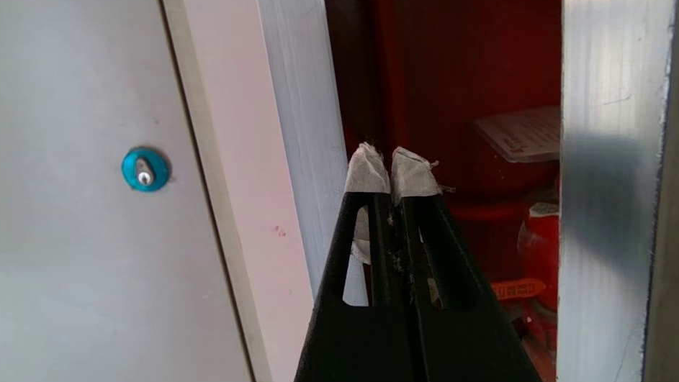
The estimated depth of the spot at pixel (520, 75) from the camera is 43.4 cm.
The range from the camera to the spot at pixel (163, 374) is 59.9 cm.
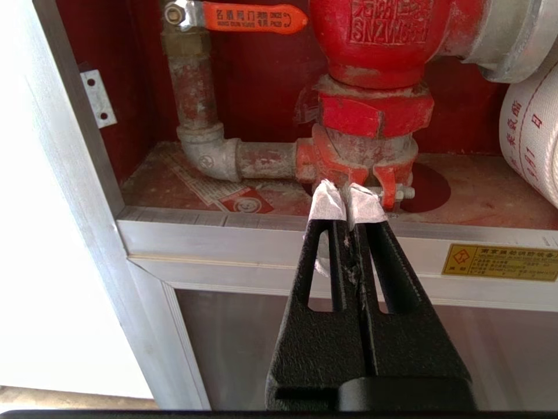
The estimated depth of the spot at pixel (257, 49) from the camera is 36.7 cm.
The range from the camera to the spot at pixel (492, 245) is 27.5 cm.
